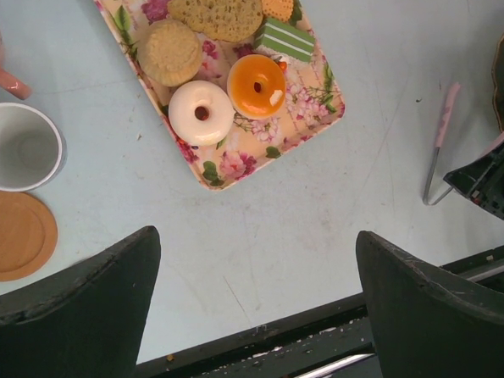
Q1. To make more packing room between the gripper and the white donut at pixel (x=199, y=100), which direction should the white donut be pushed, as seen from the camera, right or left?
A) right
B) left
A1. B)

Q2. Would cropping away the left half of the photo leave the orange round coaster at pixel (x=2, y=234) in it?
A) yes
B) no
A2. B)

